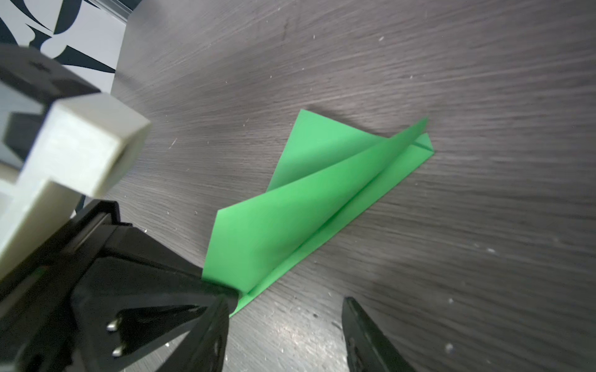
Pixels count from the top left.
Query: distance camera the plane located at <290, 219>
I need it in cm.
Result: Roughly 10.8 centimetres.
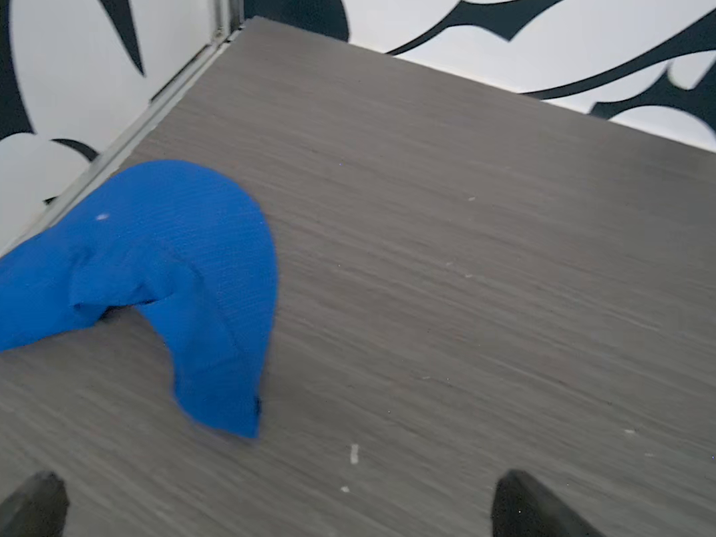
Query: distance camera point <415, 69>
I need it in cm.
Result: Roughly 47.5 centimetres.
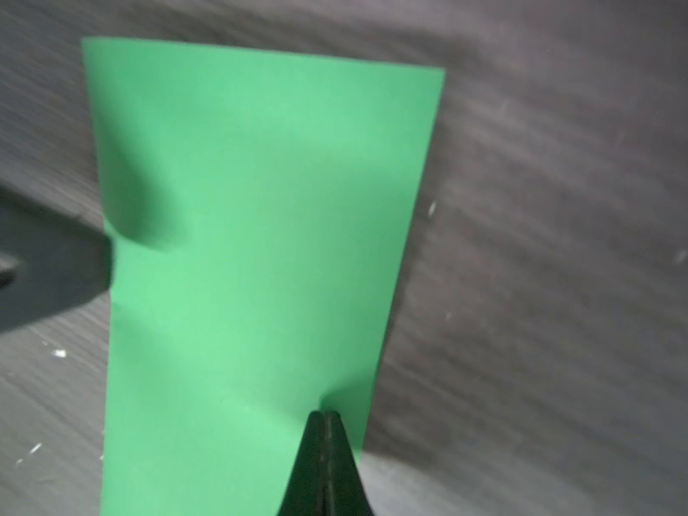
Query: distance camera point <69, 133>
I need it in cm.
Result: Roughly 9.5 centimetres.
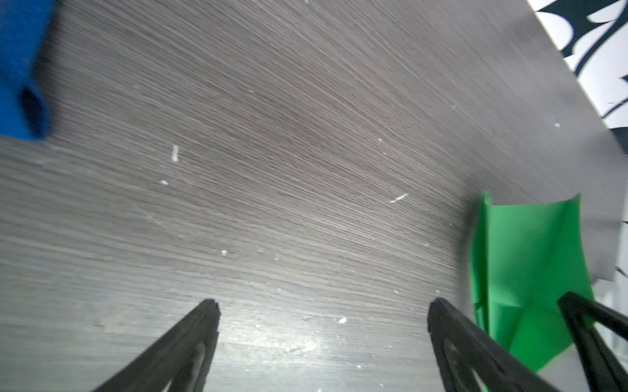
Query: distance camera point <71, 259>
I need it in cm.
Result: Roughly 11.8 centimetres.
